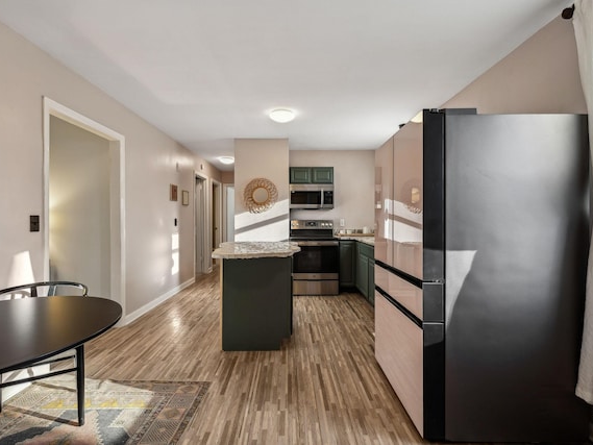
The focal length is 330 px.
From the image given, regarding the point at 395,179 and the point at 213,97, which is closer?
the point at 395,179

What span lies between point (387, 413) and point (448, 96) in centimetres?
297

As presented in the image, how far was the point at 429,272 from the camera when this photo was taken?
1748mm

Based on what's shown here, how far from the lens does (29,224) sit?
2.33 meters

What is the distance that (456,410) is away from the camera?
176 cm

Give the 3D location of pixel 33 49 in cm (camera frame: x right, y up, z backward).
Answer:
(-191, 126, -236)

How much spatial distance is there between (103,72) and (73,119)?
480 millimetres

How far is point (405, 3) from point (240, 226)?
3.89m

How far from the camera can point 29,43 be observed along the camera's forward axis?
2319 mm

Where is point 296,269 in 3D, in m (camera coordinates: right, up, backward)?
(0.00, -0.75, -5.25)

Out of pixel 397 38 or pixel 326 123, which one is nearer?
pixel 397 38

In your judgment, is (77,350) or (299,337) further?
(299,337)

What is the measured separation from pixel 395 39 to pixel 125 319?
3.77m

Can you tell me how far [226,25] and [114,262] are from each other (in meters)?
2.70

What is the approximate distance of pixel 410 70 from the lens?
2.81 meters

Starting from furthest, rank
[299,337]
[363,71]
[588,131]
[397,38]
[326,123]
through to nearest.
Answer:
[326,123] > [299,337] > [363,71] > [397,38] > [588,131]

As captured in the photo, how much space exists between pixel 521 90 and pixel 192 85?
8.86 ft

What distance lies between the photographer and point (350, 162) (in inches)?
240

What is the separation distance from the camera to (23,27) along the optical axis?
84.8 inches

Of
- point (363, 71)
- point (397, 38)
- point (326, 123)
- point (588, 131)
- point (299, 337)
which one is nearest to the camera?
point (588, 131)

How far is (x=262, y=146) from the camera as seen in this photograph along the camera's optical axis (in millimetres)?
5206

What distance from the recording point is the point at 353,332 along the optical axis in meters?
3.47

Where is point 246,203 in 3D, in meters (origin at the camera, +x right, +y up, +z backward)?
(-0.79, 0.29, -5.17)
